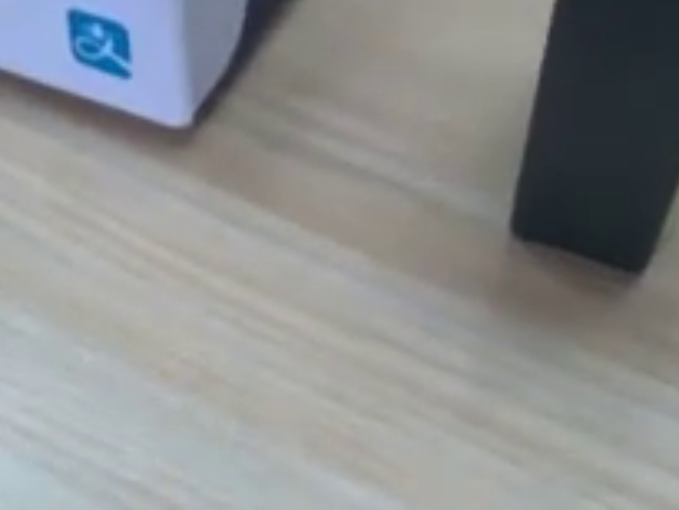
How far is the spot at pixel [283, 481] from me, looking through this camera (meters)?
0.239 m, roughly.
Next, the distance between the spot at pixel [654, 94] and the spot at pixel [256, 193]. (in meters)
Around 0.108 m, point to point.
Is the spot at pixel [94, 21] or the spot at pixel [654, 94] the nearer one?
Should be the spot at pixel [654, 94].
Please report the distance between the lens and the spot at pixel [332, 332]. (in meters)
I'd estimate 0.259 m.
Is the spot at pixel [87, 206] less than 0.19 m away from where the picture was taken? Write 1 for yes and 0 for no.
0
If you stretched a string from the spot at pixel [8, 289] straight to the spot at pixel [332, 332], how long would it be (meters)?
Straight line: 0.081 m.
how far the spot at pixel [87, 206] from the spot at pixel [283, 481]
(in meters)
I get 0.091 m.
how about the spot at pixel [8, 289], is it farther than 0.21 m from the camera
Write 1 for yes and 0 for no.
1
